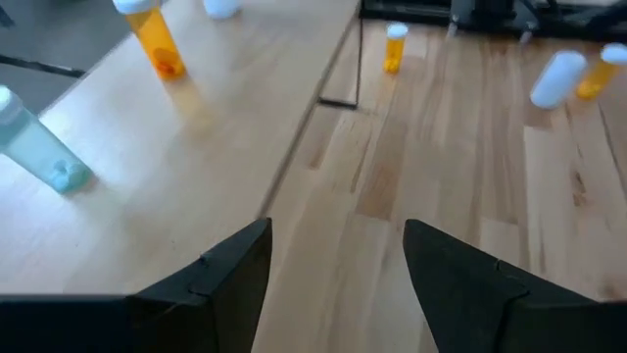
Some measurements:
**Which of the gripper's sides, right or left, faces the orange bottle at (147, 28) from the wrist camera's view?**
Left

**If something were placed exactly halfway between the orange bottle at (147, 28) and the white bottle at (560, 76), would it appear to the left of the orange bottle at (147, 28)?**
No

